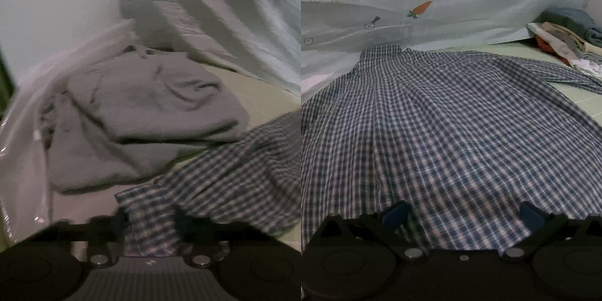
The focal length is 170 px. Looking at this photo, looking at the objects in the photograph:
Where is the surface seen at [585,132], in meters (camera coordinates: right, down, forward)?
(0.182, -0.028, 0.185)

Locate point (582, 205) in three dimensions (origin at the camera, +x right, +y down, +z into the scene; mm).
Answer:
(130, 53, 131)

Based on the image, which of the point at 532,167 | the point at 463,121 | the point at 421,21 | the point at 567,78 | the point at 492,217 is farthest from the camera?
the point at 421,21

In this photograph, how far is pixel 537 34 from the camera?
49.7 centimetres

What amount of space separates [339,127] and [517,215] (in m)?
0.259

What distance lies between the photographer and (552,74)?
0.304 m

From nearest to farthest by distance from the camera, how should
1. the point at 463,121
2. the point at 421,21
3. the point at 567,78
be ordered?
the point at 463,121 < the point at 567,78 < the point at 421,21

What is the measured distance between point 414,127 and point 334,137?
4.75 inches

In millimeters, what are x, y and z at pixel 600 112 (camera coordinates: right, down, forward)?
(294, -83, 245)

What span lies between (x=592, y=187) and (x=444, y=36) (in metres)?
0.518

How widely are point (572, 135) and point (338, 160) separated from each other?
0.294 m

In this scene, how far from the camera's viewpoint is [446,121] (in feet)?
0.660

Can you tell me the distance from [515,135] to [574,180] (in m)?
0.088

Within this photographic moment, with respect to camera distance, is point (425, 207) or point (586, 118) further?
point (586, 118)

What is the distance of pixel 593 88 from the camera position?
0.303 metres

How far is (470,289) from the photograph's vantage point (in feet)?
0.121

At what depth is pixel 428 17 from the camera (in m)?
0.363

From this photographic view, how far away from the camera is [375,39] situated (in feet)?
1.218

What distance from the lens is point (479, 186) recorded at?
15.1cm

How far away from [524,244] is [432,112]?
0.619ft

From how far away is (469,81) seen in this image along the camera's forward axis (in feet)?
0.905

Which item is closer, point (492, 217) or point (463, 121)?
point (492, 217)

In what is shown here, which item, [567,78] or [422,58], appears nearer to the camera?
[567,78]
